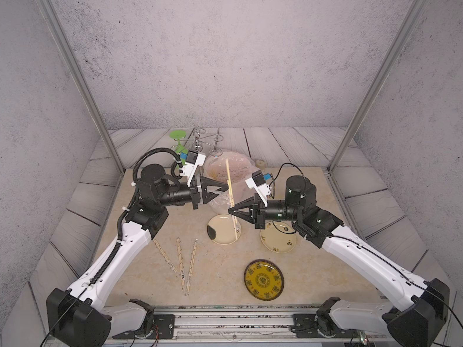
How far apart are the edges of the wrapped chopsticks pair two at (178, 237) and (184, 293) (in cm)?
22.2
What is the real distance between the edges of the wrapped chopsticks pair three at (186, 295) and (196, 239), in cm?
22.2
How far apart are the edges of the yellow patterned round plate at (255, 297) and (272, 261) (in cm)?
15.4
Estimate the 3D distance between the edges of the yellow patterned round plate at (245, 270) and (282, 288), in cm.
14.8
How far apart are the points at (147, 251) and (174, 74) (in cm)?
73.6
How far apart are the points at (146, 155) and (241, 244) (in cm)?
62.5
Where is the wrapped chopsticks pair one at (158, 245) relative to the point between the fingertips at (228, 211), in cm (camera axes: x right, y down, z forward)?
-27.6, 18.2, 30.5
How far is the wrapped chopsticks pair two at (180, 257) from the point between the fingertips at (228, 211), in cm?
39.5
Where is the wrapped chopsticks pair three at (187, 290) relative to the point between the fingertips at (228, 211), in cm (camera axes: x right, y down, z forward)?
-14.1, 31.5, 18.8
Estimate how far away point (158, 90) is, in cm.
93.9
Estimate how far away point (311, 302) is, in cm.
79.9
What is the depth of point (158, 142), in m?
1.15
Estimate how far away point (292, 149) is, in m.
1.18
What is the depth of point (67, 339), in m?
0.41
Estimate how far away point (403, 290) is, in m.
0.41
